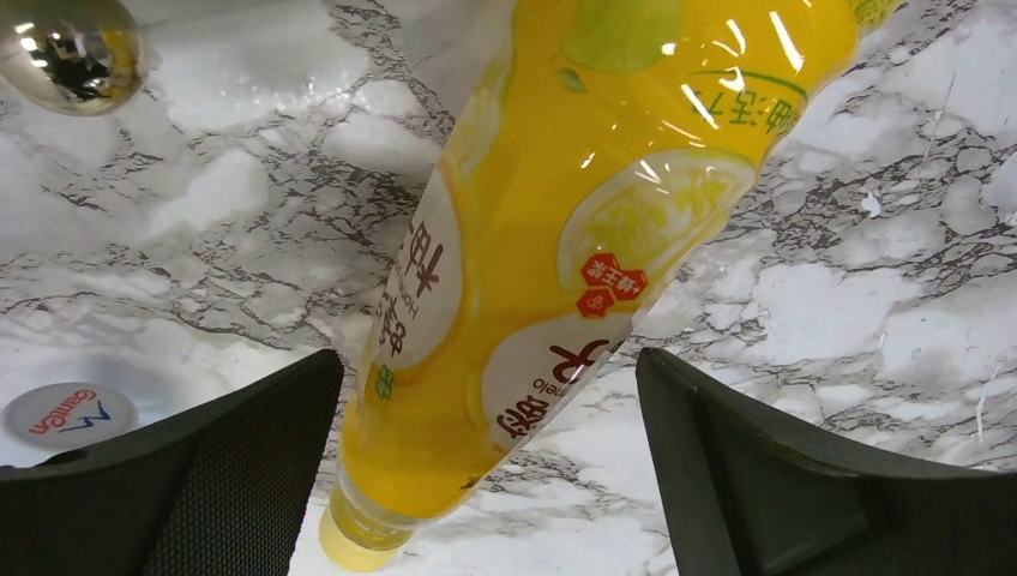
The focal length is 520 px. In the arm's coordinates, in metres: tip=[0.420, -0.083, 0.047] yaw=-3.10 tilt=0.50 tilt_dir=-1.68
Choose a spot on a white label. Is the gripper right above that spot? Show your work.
White label: pixel (548, 359)
Going straight down, the gripper lands at: (487, 359)
Error right in the image ≈ 0.012 m
Error up in the image ≈ 0.020 m
Image right, in the arm's axes = (cos(yaw), sin(yaw)) = (cos(-3.10), sin(-3.10)) = (-0.999, -0.042)
Image up, in the arm's axes = (-sin(yaw), cos(yaw)) = (0.042, -0.999)
Move = error right × image right + error up × image up = 0.012 × (-0.999, -0.042) + 0.020 × (0.042, -0.999) = (-0.011, -0.020) m
Goal = tip + move = (0.420, -0.083) + (-0.011, -0.020) = (0.409, -0.103) m
Length of the move = √((-0.011)² + (-0.020)²) = 0.023 m
Lined up (within 0.02 m)? 0.023 ≥ 0.02, so no
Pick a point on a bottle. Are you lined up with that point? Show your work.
Bottle: pixel (641, 96)
Going straight down, the gripper lands at: (487, 359)
Error right in the image ≈ 0.025 m
Error up in the image ≈ 0.072 m
Image right, in the arm's axes = (cos(yaw), sin(yaw)) = (cos(-3.10), sin(-3.10)) = (-0.999, -0.042)
Image up, in the arm's axes = (-sin(yaw), cos(yaw)) = (0.042, -0.999)
Move = error right × image right + error up × image up = 0.025 × (-0.999, -0.042) + 0.072 × (0.042, -0.999) = (-0.022, -0.073) m
Goal = tip + move = (0.420, -0.083) + (-0.022, -0.073) = (0.398, -0.156) m
Length of the move = √((-0.022)² + (-0.073)²) = 0.076 m
Lined up (within 0.02 m)? 0.076 ≥ 0.02, so no
